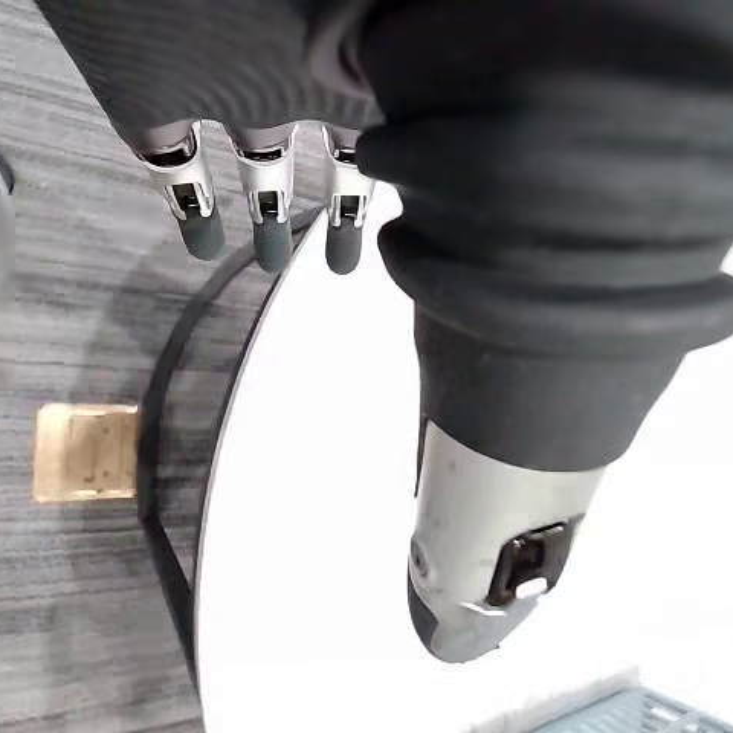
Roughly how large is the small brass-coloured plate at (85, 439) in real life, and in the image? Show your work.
Physical span ≈ 11.8 cm
Endpoints: (84, 499), (87, 405)
Span in pixels = √((87 - 84)² + (499 - 405)²) = 94 px
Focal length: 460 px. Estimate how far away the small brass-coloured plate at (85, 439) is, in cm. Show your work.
Depth = focal length · physical span / span in pixels = 460 · 11.8 / 94 = 57.7 cm
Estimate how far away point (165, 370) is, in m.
0.592
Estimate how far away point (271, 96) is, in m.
0.081
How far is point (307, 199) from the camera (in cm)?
65.8
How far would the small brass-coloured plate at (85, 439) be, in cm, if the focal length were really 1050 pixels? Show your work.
Depth = focal length · physical span / span in pixels = 1050 · 11.8 / 94 = 131.8 cm
